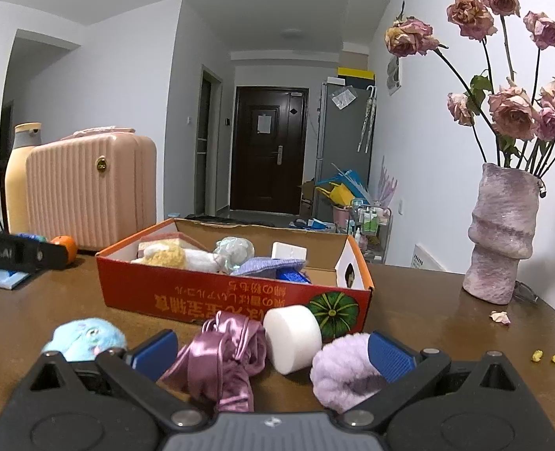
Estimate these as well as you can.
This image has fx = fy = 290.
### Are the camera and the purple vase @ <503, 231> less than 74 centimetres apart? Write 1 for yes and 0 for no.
1

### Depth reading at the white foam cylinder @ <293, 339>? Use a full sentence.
Seen from the camera, the white foam cylinder @ <293, 339> lies at a depth of 22.6 centimetres.

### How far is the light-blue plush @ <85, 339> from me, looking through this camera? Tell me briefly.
The light-blue plush @ <85, 339> is at a depth of 20.2 centimetres.

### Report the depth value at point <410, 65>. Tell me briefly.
The z-distance from the camera to point <410, 65> is 155.7 centimetres.

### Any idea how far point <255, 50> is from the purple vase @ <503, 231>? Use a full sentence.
The straight-line distance between point <255, 50> and the purple vase @ <503, 231> is 471.8 centimetres.

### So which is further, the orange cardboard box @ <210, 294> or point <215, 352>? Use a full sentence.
Of the pair the orange cardboard box @ <210, 294> and point <215, 352>, the one farther out is the orange cardboard box @ <210, 294>.

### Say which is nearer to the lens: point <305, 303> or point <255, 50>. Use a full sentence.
In this photo, of point <305, 303> and point <255, 50>, the one closer to the camera is point <305, 303>.

